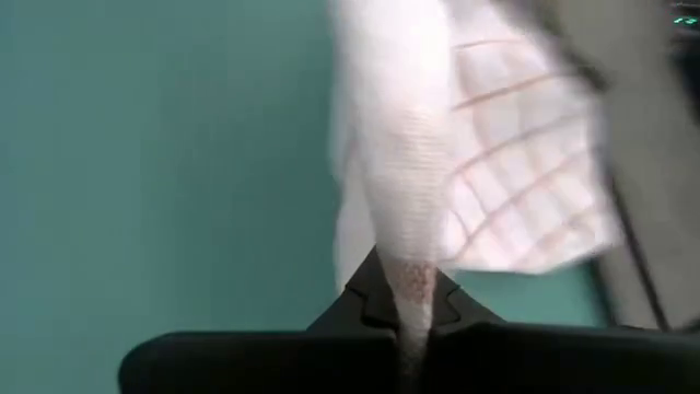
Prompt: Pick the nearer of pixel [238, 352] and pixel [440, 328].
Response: Pixel [238, 352].

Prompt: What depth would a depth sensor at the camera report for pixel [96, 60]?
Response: 0.332 m.

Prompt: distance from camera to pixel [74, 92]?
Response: 0.322 m.

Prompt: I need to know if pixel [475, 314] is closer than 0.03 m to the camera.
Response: No.

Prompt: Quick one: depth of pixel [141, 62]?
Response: 0.338 m.

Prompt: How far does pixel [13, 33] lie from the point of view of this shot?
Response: 0.317 m.

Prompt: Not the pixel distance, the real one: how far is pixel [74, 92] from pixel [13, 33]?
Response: 0.071 m.

